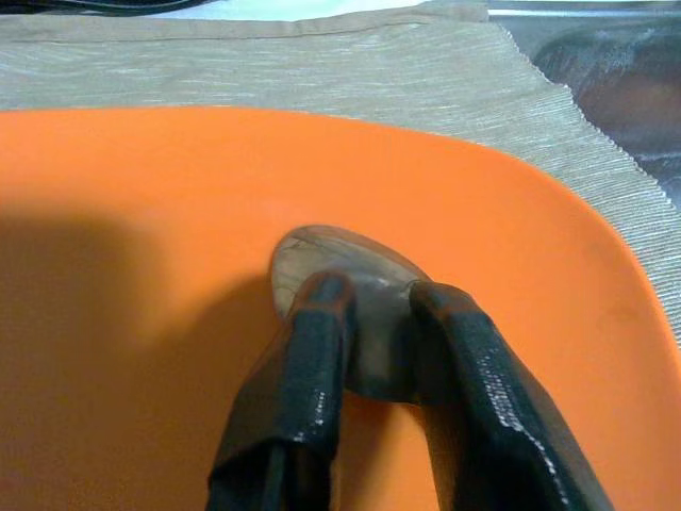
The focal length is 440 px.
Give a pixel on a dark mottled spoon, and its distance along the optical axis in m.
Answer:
[329, 257], 0.118 m

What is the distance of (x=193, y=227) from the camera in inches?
5.31

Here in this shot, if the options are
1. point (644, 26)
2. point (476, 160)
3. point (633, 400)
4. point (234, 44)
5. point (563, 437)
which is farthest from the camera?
point (644, 26)

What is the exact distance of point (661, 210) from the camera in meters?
0.169

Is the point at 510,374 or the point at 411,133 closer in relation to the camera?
the point at 510,374

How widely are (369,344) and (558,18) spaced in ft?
1.084

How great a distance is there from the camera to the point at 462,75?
234mm

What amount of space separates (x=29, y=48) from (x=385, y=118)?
0.606 ft

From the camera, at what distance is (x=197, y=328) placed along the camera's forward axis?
4.46 inches

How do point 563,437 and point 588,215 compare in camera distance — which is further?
point 588,215

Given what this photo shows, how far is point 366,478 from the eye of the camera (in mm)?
88

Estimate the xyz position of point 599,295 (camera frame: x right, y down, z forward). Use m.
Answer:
(0.075, 0.012, 0.124)

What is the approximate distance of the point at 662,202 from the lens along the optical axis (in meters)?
0.172

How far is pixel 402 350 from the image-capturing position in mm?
96

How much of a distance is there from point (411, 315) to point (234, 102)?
6.12 inches

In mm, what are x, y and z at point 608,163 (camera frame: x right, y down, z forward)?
(117, -40, 188)

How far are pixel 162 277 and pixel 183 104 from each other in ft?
0.364

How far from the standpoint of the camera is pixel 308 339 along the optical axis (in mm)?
69
